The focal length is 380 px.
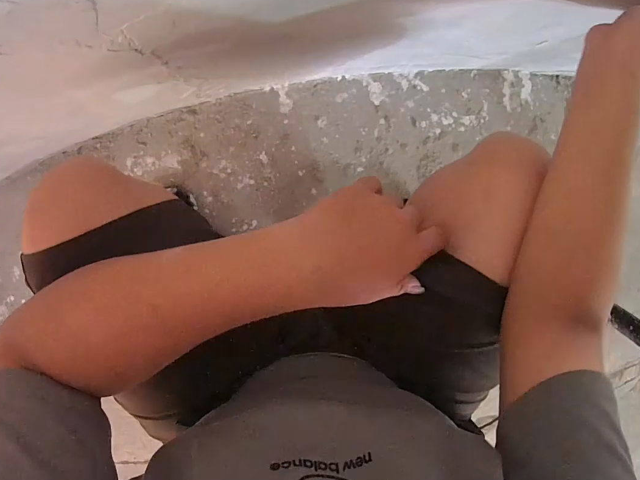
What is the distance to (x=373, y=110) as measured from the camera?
64.4 centimetres

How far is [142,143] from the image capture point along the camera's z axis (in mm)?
605

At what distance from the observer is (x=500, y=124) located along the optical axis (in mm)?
677

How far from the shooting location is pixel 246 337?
15.96 inches

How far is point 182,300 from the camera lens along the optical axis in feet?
0.706

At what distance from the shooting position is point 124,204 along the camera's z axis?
257 millimetres
